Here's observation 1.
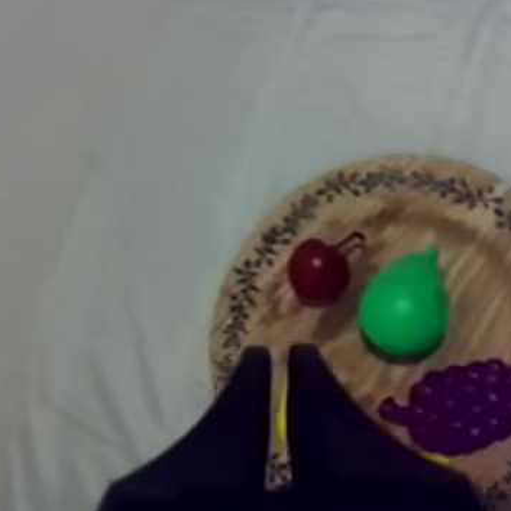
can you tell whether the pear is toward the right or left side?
right
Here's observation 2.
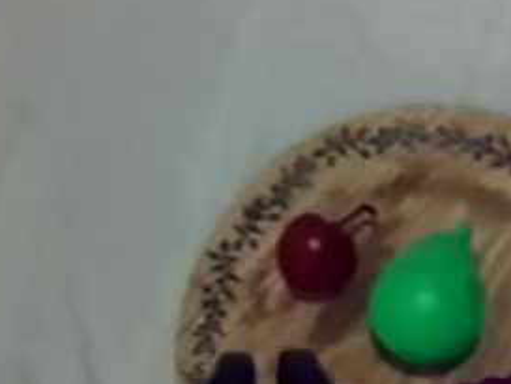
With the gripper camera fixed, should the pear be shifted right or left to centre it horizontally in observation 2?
left
